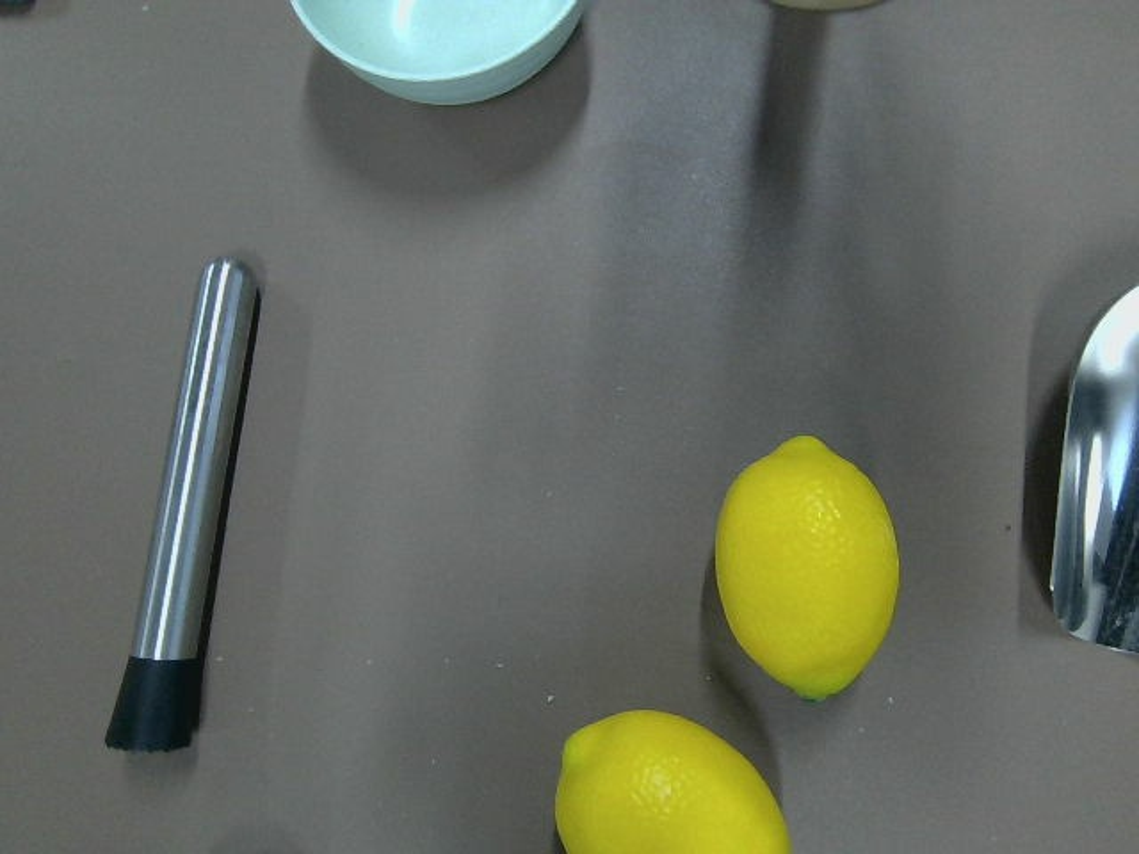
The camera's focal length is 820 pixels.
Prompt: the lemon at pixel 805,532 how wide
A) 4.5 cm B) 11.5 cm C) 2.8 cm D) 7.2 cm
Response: D

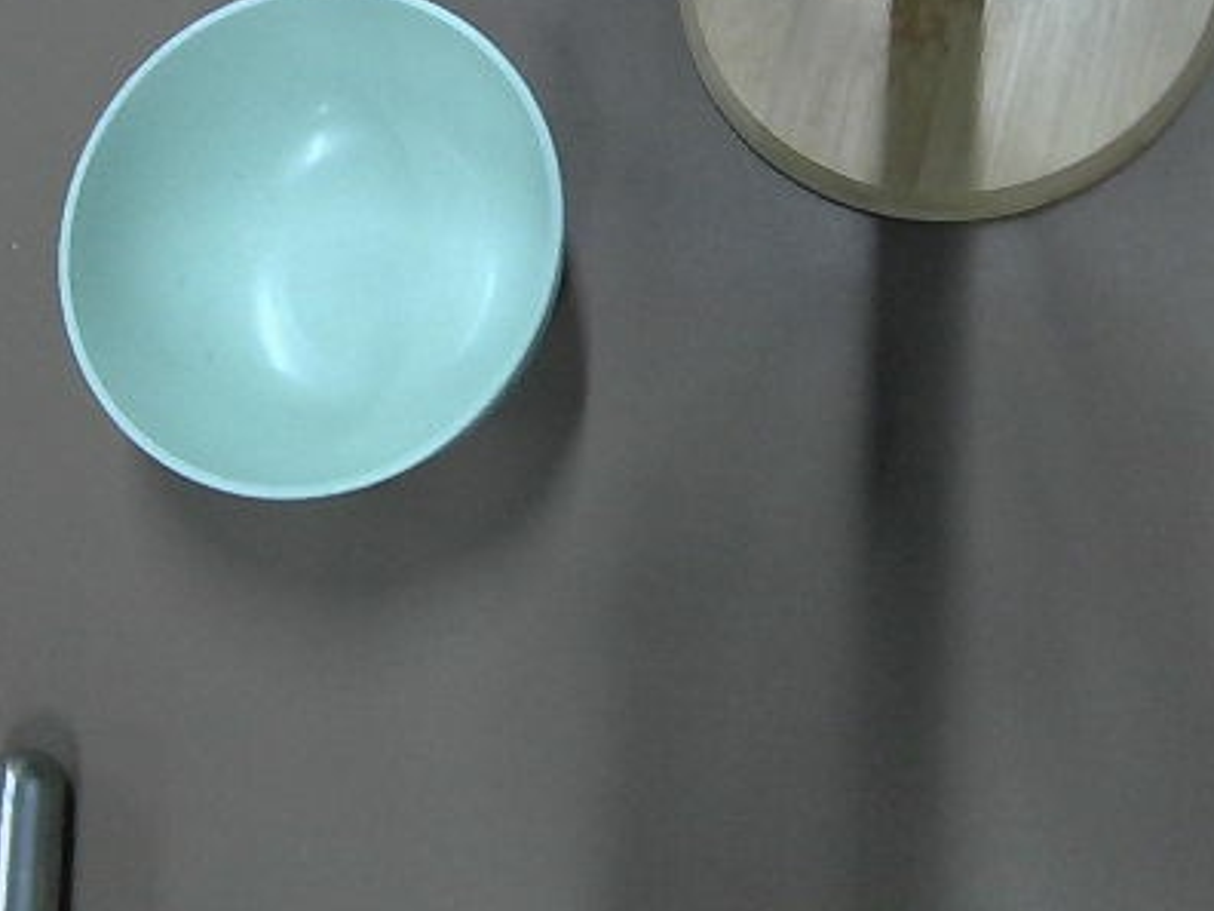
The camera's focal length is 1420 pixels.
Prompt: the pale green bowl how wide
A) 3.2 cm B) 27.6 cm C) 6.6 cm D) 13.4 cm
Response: D

